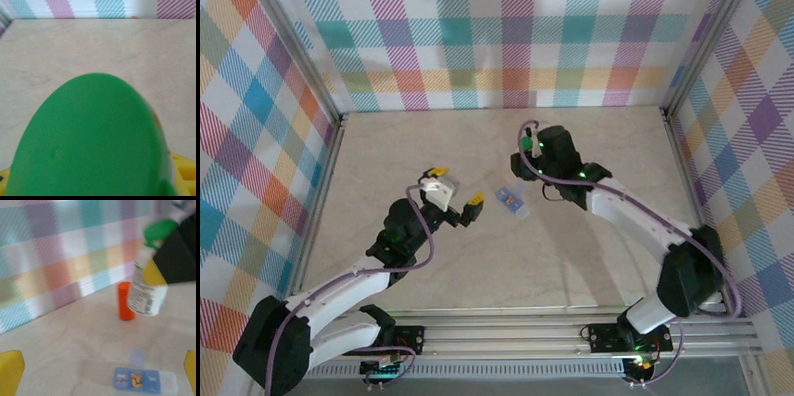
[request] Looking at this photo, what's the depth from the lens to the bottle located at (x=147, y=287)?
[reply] 7.9 in
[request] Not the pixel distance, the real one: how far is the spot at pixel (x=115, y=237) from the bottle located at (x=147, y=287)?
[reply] 20.1 in
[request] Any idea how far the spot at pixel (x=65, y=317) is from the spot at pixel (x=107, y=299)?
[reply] 6.9 in
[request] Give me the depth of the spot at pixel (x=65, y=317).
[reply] 21.7 in
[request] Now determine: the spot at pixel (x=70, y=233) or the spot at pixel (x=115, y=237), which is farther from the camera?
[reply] The spot at pixel (x=115, y=237)
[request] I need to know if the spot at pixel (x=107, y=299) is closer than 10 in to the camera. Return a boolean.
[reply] False
